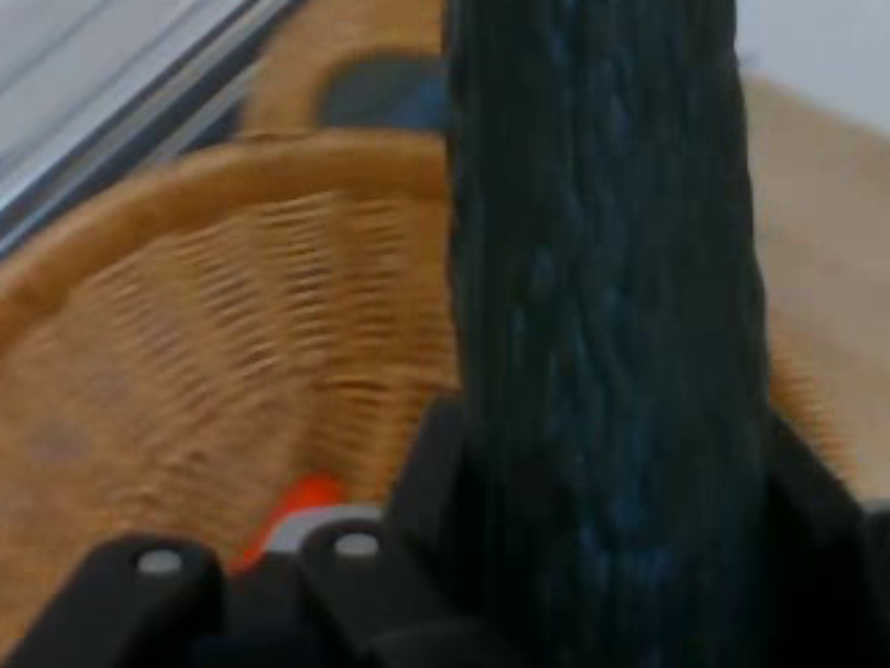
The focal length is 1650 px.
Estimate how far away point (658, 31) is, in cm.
14.3
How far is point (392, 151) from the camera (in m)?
0.48
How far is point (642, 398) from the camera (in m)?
0.14
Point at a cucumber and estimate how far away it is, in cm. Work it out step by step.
Location: (606, 283)
Opposite edges: (451, 147), (744, 137)
Size in the image = √((744 - 451)² + (147 - 137)²) = 293 px
Actual size ≈ 2.6 cm
Distance from the camera = focal length · actual size / size in the image = 1650 · 2.6 / 293 = 14.6 cm
